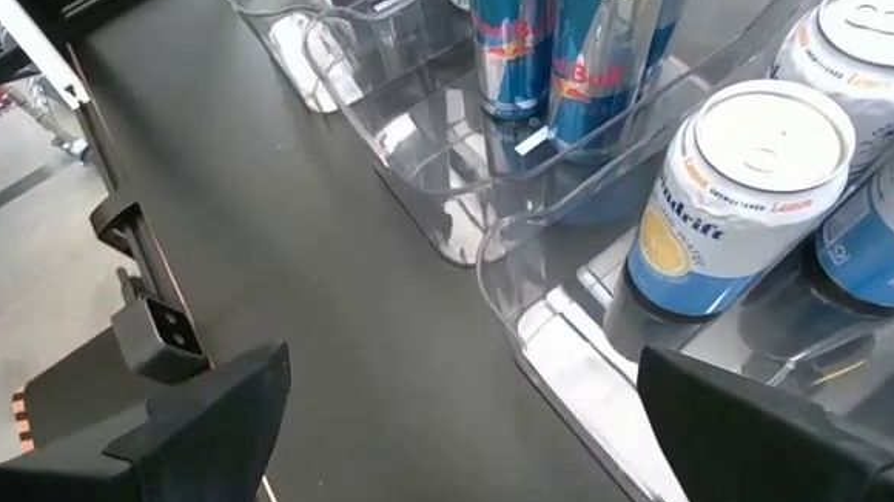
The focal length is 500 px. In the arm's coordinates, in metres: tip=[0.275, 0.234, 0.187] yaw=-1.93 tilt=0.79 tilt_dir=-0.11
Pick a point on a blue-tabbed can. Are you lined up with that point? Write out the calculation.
Blue-tabbed can: at (606, 20)
Spot straight below the gripper: (518, 435)
Offset right in the picture ≈ 0.062 m
Offset up in the picture ≈ 0.186 m
Picture right, in the arm's axes = (cos(yaw), sin(yaw)) = (cos(-1.93), sin(-1.93)) = (-0.352, -0.936)
Picture up, in the arm's axes = (-sin(yaw), cos(yaw)) = (0.936, -0.352)
Move = offset right · picture right + offset up · picture up = 0.062 · (-0.352, -0.936) + 0.186 · (0.936, -0.352) = (0.152, -0.124) m
Goal = tip + move = (0.275, 0.234) + (0.152, -0.124) = (0.427, 0.110) m
Distance to move = √(0.152² + (-0.124)²) = 0.196 m
Lined up (within 0.02 m)? 0.196 ≥ 0.02, so no
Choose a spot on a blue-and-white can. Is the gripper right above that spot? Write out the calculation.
Blue-and-white can: at (863, 236)
Spot straight below the gripper: (518, 435)
Offset right in the picture ≈ 0.177 m
Offset up in the picture ≈ 0.089 m
Picture right, in the arm's axes = (cos(yaw), sin(yaw)) = (cos(-1.93), sin(-1.93)) = (-0.352, -0.936)
Picture up, in the arm's axes = (-sin(yaw), cos(yaw)) = (0.936, -0.352)
Move = offset right · picture right + offset up · picture up = 0.177 · (-0.352, -0.936) + 0.089 · (0.936, -0.352) = (0.021, -0.197) m
Goal = tip + move = (0.275, 0.234) + (0.021, -0.197) = (0.296, 0.037) m
Distance to move = √(0.021² + (-0.197)²) = 0.198 m
Lined up (within 0.02 m)? 0.198 ≥ 0.02, so no
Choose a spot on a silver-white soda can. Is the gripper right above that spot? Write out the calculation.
Silver-white soda can: at (842, 56)
Spot straight below the gripper: (518, 435)
Offset right in the picture ≈ 0.149 m
Offset up in the picture ≈ 0.139 m
Picture right, in the arm's axes = (cos(yaw), sin(yaw)) = (cos(-1.93), sin(-1.93)) = (-0.352, -0.936)
Picture up, in the arm's axes = (-sin(yaw), cos(yaw)) = (0.936, -0.352)
Move = offset right · picture right + offset up · picture up = 0.149 · (-0.352, -0.936) + 0.139 · (0.936, -0.352) = (0.078, -0.188) m
Goal = tip + move = (0.275, 0.234) + (0.078, -0.188) = (0.353, 0.046) m
Distance to move = √(0.078² + (-0.188)²) = 0.204 m
Lined up (within 0.02 m)? 0.204 ≥ 0.02, so no
